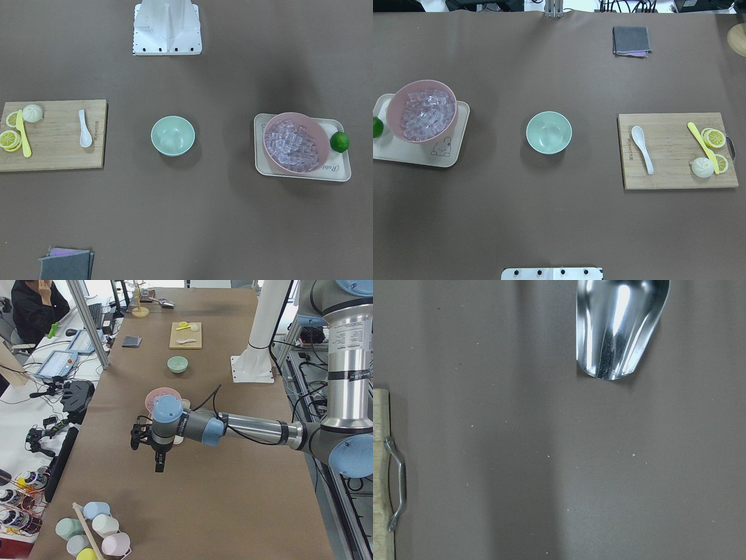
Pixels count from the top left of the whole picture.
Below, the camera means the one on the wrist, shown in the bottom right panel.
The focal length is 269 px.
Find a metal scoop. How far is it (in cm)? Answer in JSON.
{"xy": [618, 326], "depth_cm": 30.1}
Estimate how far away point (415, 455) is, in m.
0.345
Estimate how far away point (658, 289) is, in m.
0.291
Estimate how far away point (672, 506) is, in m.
0.320
